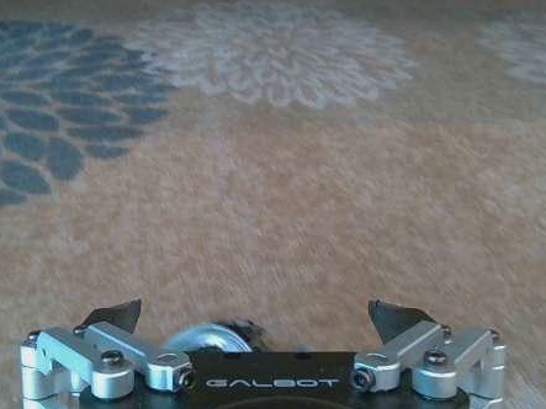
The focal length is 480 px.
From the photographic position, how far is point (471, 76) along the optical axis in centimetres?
57.6

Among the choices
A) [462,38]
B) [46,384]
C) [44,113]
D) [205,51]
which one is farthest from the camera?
[462,38]

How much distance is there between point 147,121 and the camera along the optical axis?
42.0cm

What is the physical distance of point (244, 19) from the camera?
2.147 ft

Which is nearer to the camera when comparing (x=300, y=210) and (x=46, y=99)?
(x=300, y=210)

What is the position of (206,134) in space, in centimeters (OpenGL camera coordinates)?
(-5.8, 6.0, -41.2)

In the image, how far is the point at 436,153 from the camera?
433 mm

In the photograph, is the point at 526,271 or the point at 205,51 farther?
the point at 205,51

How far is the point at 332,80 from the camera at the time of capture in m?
0.53

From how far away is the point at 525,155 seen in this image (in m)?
0.45

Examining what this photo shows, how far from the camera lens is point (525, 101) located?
0.54m

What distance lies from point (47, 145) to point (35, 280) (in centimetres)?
14.6

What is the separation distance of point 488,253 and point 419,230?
1.83 inches

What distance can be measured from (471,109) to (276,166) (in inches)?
9.64

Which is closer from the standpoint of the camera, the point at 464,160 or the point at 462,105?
the point at 464,160

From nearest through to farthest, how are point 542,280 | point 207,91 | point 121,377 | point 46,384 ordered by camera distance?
point 121,377 → point 46,384 → point 542,280 → point 207,91

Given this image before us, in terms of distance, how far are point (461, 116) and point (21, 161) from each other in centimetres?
41.0

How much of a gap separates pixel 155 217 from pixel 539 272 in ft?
0.84

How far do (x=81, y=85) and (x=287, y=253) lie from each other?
0.29 metres

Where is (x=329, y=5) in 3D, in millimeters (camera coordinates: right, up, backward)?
(86, 306, -742)

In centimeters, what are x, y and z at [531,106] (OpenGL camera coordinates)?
(27.4, 10.5, -53.1)

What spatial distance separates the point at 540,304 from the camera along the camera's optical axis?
0.31 m

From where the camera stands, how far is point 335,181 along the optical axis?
38.2cm
